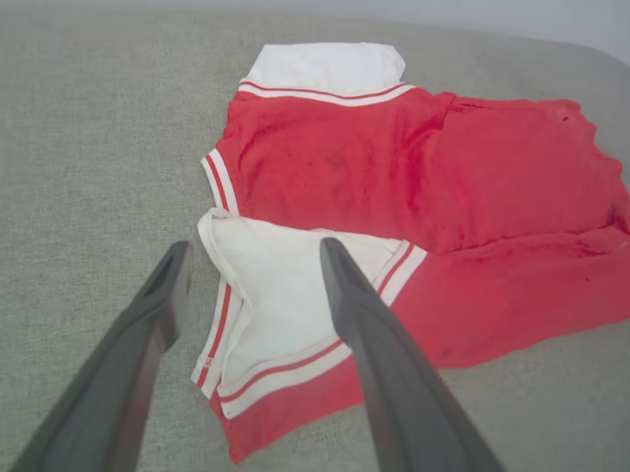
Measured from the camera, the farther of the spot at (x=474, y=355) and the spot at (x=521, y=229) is the spot at (x=521, y=229).
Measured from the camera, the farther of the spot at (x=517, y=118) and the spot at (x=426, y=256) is the spot at (x=517, y=118).
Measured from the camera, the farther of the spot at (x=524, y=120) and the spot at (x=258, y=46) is the spot at (x=524, y=120).
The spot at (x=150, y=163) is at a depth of 0.220 meters.
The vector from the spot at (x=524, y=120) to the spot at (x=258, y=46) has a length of 0.289 meters.
